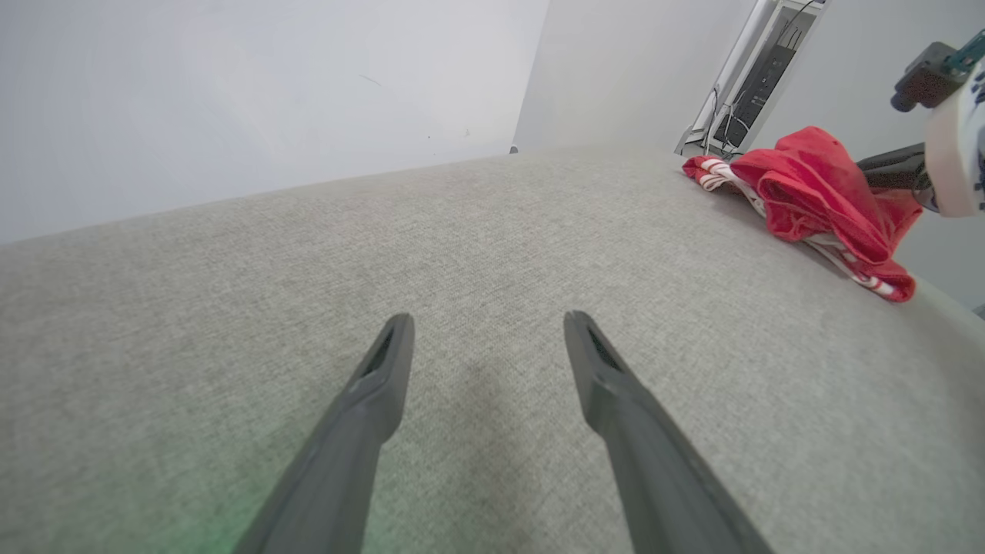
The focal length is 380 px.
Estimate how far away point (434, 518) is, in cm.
8.8
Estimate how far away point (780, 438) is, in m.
0.128
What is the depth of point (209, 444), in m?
0.092
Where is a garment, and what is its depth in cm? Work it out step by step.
Position in the image: (816, 184)
Opposite edges: (790, 241), (849, 155)
Apparent span = sqrt((849 - 790)^2 + (241 - 155)^2) = 104 px
Actual span: about 8.4 cm
Distance from the camera = focal length * actual span / apparent span = 380 * 8.4 / 104 = 30.7 cm
